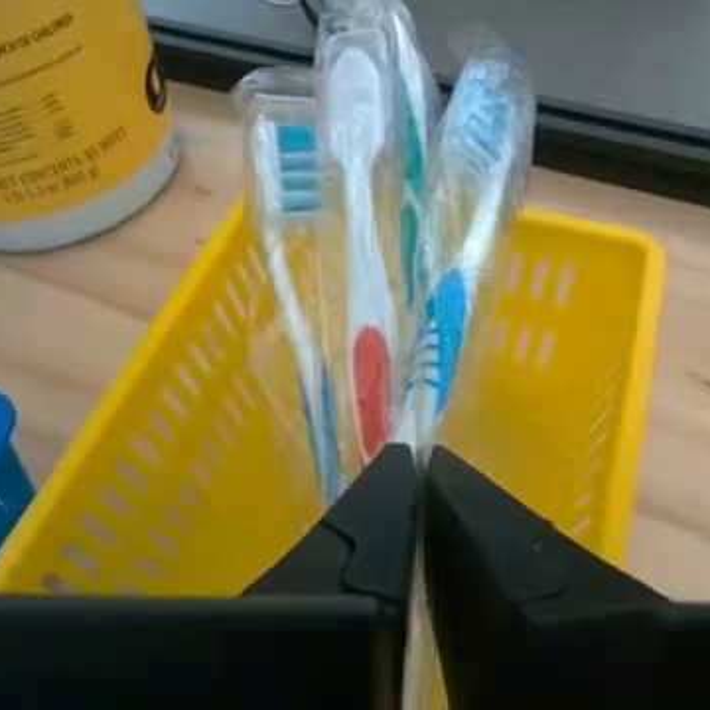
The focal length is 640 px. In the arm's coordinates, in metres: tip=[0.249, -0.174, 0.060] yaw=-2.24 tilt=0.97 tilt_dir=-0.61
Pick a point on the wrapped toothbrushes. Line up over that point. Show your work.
Wrapped toothbrushes: at (369, 296)
Going straight down, the gripper lands at: (427, 591)
Offset right in the picture ≈ -0.010 m
Offset up in the picture ≈ 0.047 m
Picture right, in the arm's axes = (cos(yaw), sin(yaw)) = (cos(-2.24), sin(-2.24)) = (-0.620, -0.784)
Picture up, in the arm's axes = (-sin(yaw), cos(yaw)) = (0.784, -0.620)
Move = offset right · picture right + offset up · picture up = -0.010 · (-0.620, -0.784) + 0.047 · (0.784, -0.620) = (0.043, -0.021) m
Goal = tip + move = (0.249, -0.174) + (0.043, -0.021) = (0.292, -0.195) m
Distance to move = √(0.043² + (-0.021)²) = 0.048 m
Lined up before the move (within 0.02 m)? 0.048 ≥ 0.02, so no
